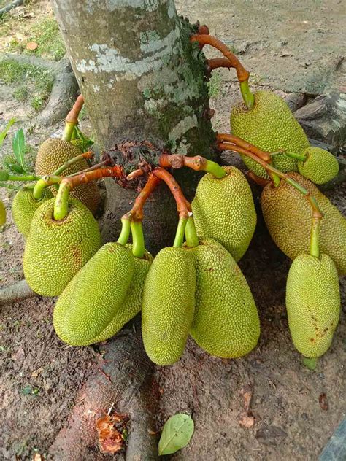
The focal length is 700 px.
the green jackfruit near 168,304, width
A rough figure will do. ~15 cm
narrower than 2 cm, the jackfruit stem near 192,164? no
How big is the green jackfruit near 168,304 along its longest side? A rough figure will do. ~34 cm
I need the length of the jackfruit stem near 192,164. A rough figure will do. ~20 cm
